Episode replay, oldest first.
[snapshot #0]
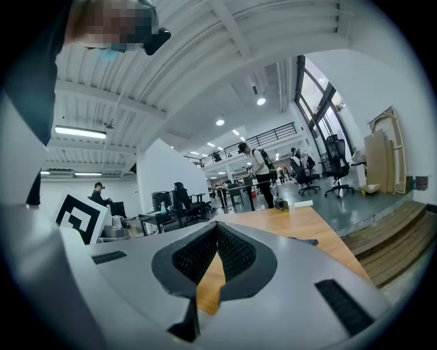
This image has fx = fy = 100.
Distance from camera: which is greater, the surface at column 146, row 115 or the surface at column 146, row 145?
The surface at column 146, row 145.

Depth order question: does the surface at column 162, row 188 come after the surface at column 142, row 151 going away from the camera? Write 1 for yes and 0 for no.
1

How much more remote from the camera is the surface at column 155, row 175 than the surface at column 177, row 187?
~0.9 metres.

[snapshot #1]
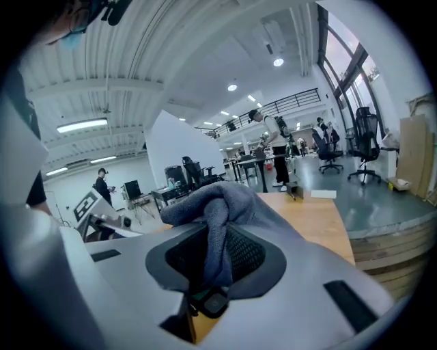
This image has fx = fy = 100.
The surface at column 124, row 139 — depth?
~3.1 metres.

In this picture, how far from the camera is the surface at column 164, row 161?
~3.1 metres.

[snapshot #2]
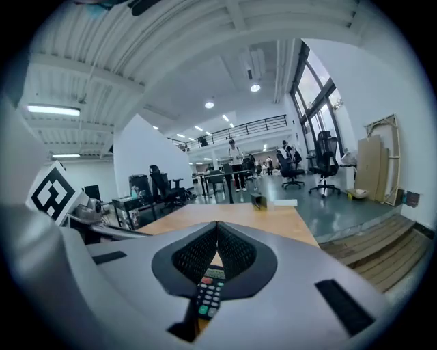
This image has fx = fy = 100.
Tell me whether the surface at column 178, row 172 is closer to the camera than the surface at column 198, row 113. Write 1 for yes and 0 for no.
1

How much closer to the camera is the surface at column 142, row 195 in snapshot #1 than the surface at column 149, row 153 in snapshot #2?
0.8 metres.

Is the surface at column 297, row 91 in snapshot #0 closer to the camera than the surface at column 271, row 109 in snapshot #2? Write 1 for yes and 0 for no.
1

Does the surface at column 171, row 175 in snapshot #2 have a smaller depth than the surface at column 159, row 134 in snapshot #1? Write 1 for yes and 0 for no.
0

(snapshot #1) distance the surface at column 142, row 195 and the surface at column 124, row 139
~2.5 metres.

